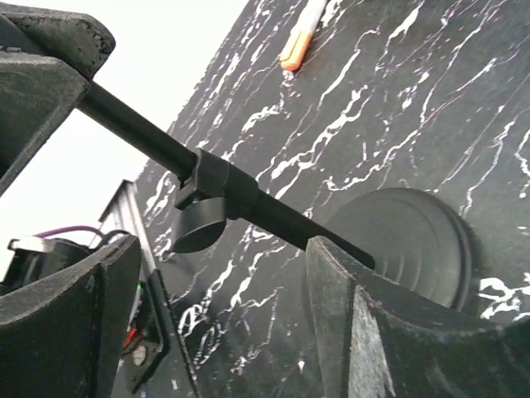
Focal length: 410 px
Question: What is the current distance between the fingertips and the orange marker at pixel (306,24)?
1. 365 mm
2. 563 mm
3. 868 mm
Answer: 1

